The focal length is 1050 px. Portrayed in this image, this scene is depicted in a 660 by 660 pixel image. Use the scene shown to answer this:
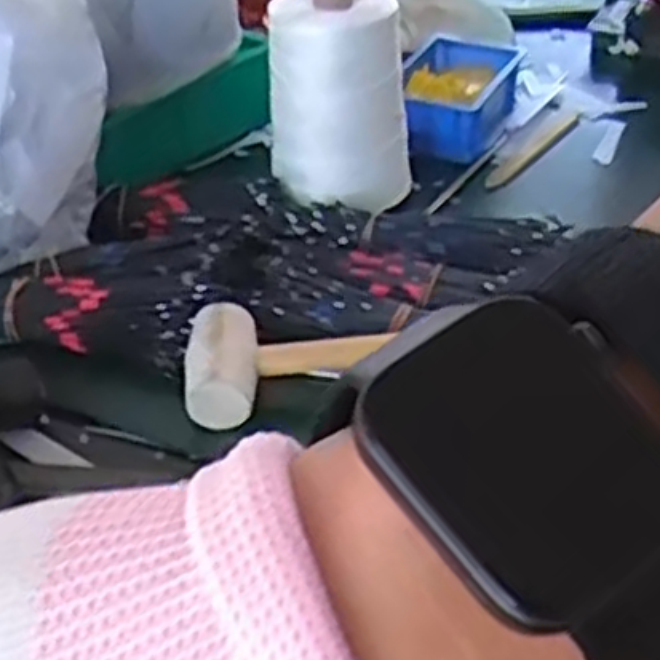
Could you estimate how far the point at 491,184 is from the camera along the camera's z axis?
3.092 feet

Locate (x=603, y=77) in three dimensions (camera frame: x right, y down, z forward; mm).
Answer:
(298, -272, 1171)

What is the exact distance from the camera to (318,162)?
0.869 m

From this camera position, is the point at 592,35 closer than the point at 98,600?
No

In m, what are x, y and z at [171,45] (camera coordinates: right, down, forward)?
(-0.127, -0.228, 0.894)

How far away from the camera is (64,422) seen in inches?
26.89

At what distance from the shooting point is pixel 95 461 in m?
0.663

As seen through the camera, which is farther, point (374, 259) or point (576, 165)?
point (576, 165)

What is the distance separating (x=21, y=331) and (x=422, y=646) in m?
0.643

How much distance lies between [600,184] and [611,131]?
0.108 m

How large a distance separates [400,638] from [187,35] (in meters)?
0.829

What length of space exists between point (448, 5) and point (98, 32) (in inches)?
17.67

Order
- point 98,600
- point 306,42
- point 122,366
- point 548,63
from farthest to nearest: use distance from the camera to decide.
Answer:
point 548,63
point 306,42
point 122,366
point 98,600

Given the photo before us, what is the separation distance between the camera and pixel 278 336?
2.312 feet

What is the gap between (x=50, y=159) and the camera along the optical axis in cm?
78.5

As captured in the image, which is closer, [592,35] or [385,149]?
[385,149]

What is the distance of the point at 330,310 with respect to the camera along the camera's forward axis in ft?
2.376

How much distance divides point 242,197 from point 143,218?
0.263ft

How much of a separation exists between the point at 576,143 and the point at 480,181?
12.2cm

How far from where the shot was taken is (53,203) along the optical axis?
2.560 feet

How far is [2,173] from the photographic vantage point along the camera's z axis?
2.487 ft

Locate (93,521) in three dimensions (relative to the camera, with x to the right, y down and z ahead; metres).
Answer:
(-0.034, 0.028, 0.151)

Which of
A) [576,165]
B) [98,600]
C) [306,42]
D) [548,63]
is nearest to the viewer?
[98,600]
